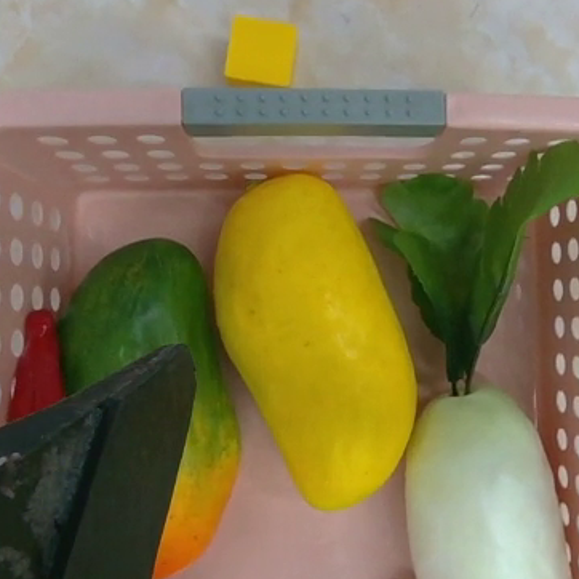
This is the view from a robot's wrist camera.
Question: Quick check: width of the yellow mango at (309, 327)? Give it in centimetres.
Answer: 5.8 cm

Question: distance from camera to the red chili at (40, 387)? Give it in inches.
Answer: 8.5 in

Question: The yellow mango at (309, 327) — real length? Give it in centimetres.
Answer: 11.5 cm

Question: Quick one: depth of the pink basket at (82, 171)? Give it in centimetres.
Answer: 24.6 cm

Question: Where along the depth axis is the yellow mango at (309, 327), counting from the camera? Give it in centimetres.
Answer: 23.2 cm

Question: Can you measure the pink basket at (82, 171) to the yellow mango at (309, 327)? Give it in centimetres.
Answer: 10.0 cm

